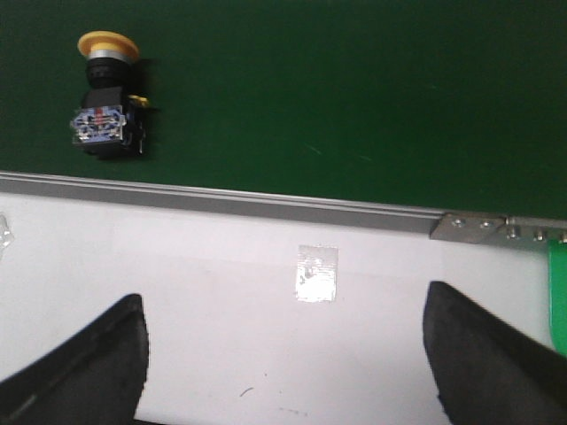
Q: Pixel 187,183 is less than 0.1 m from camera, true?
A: no
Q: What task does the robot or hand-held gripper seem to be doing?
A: Possibly picking up a push-button switch, though that's not certain.
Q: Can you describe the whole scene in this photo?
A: The view looks down on a dark green surface at the top and a white surface below, separated by a grey metal strip. A black component with a yellow-orange round cap lies at the upper left, and a small clear or silvery rectangular patch is on the white area. Two dark, blurry gripper fingers reach in from the bottom corners, and a bit of bright green shows at the right edge.
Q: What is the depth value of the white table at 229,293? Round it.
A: 0.34 m
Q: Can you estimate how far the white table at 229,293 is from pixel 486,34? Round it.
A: 0.25 m
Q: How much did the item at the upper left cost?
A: The photo can't tell us.
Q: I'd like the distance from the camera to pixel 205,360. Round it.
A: 0.32 m
